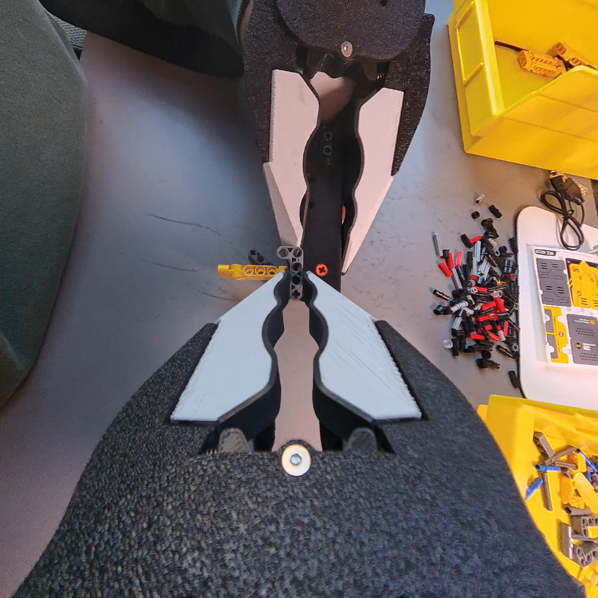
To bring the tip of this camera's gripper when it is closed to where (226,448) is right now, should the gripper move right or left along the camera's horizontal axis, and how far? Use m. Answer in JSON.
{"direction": "left", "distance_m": 0.016}

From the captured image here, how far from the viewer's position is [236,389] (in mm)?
70

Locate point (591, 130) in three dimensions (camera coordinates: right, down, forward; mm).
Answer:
(287, -165, 246)

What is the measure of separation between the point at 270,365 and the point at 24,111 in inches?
7.46

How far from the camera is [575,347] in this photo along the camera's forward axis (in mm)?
257

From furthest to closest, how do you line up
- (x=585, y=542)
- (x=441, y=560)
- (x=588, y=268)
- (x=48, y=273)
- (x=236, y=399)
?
(x=588, y=268)
(x=585, y=542)
(x=48, y=273)
(x=236, y=399)
(x=441, y=560)

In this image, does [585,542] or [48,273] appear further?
[585,542]

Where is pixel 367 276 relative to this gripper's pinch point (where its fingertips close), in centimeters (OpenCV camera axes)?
(6.2, -0.6, 7.7)

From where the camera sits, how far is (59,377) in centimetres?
16.2

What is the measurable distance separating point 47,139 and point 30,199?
1.51 inches

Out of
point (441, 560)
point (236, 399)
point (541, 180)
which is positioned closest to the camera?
point (441, 560)

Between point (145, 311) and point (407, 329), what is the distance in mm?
217

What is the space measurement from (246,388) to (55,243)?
17.4cm

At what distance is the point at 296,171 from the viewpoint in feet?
0.455

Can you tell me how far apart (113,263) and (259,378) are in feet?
0.562

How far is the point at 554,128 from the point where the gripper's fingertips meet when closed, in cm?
30.6

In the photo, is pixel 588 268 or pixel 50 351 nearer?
pixel 50 351

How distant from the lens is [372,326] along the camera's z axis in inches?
3.70

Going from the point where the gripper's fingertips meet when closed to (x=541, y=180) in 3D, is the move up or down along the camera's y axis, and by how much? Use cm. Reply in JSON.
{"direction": "up", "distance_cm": 13.2}

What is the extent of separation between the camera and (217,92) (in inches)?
8.86

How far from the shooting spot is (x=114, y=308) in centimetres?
17.7

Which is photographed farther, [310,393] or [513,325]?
[513,325]

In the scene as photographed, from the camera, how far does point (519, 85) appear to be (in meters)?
0.326

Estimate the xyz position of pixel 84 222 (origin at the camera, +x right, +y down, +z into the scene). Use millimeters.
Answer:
(-155, -55, 182)

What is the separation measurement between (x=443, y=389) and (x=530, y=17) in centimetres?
50.7

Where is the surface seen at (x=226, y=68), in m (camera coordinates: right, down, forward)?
(-0.064, -0.204, 0.222)

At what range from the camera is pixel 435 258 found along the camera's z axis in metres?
0.251
